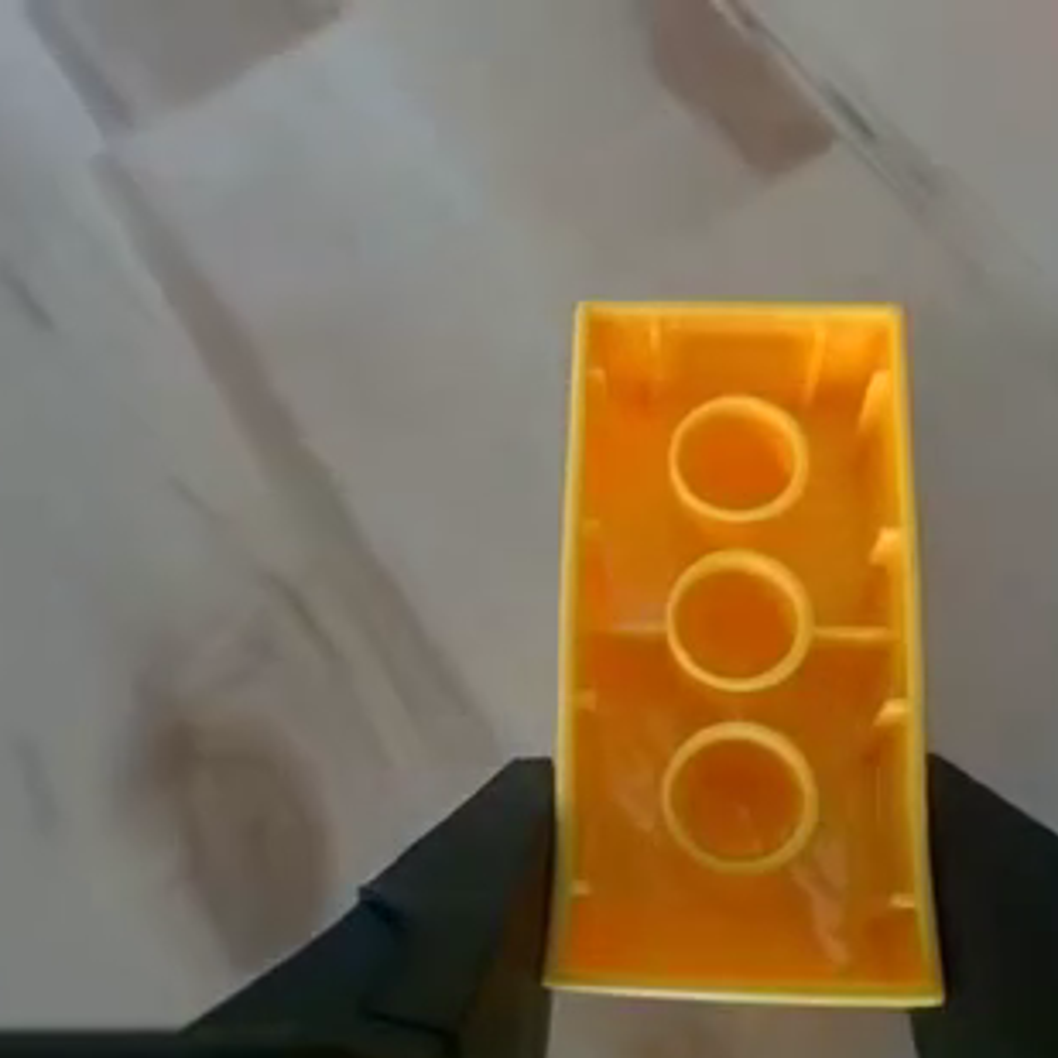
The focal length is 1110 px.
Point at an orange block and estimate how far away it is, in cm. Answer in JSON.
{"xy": [744, 874], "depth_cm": 9.3}
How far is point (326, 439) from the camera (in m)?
0.145
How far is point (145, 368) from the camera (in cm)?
15.1
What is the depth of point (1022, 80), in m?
0.151
